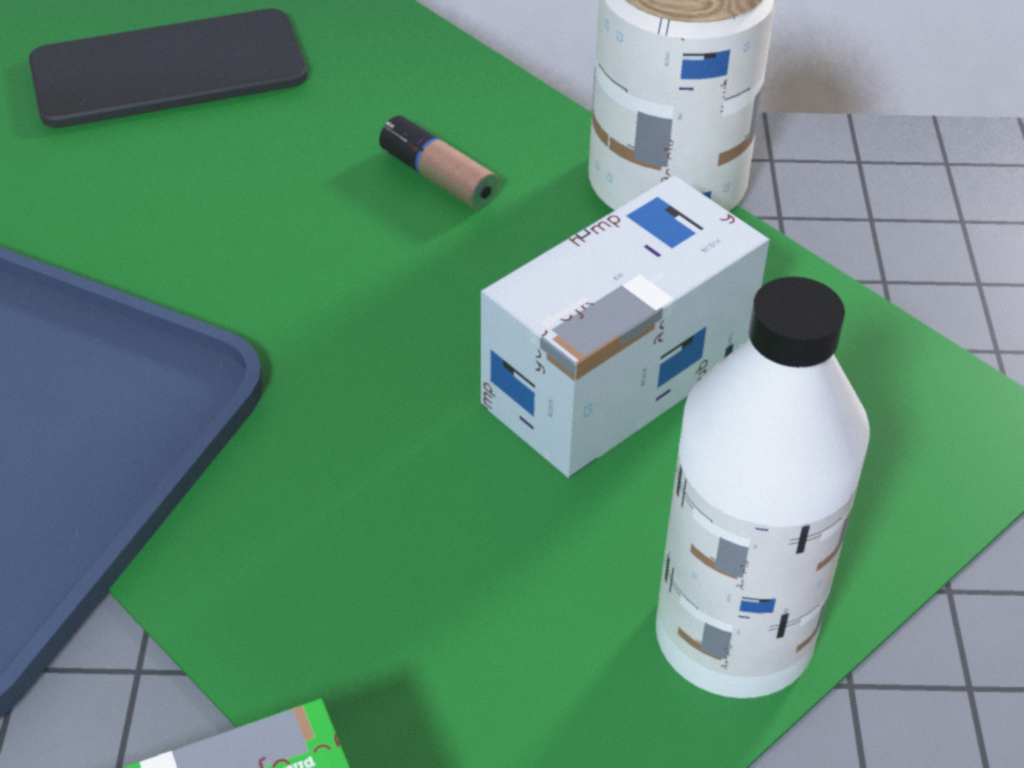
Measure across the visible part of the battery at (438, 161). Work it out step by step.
True size: about 2.0 cm
Edge pixels: (428, 178), (449, 145)
Apparent size = sqrt((449 - 428)^2 + (178 - 145)^2) = 39 px
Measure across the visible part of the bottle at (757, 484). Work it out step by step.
True size: about 6.3 cm
Edge pixels: (677, 464), (850, 508)
Apparent size = sqrt((850 - 677)^2 + (508 - 464)^2) = 179 px
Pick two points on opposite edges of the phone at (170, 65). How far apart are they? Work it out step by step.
True size: about 14.9 cm
Edge pixels: (35, 89), (297, 43)
Apparent size = sqrt((297 - 35)^2 + (89 - 43)^2) = 266 px
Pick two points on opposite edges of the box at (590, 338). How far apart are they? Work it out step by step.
True size: about 14.4 cm
Edge pixels: (489, 409), (751, 227)
Apparent size = sqrt((751 - 489)^2 + (409 - 227)^2) = 319 px
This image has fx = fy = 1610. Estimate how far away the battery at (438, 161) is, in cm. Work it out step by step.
Distance = focal length * true size / apparent size = 1610 * 2.0 / 39 = 82.6 cm
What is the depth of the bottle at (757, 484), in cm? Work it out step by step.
Distance = focal length * true size / apparent size = 1610 * 6.3 / 179 = 56.7 cm
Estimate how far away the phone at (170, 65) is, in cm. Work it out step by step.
Distance = focal length * true size / apparent size = 1610 * 14.9 / 266 = 90.2 cm
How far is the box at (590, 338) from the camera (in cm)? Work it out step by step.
Distance = focal length * true size / apparent size = 1610 * 14.4 / 319 = 72.7 cm
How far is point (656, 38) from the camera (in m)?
0.75
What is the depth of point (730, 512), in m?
0.56
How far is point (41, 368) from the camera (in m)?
0.76
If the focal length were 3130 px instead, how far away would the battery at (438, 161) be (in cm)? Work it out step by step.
Distance = focal length * true size / apparent size = 3130 * 2.0 / 39 = 160.5 cm
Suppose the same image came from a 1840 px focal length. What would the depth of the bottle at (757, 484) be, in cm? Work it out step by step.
Distance = focal length * true size / apparent size = 1840 * 6.3 / 179 = 64.8 cm
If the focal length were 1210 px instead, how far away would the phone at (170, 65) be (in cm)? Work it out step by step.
Distance = focal length * true size / apparent size = 1210 * 14.9 / 266 = 67.8 cm
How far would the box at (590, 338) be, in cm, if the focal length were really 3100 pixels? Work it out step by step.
Distance = focal length * true size / apparent size = 3100 * 14.4 / 319 = 139.9 cm
